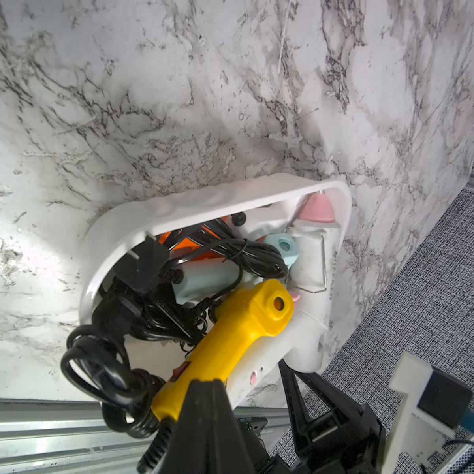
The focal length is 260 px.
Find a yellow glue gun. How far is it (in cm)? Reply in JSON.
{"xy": [232, 341], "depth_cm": 16.9}
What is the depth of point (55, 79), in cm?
13.8
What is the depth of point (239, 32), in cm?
18.0
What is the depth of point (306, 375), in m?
0.265
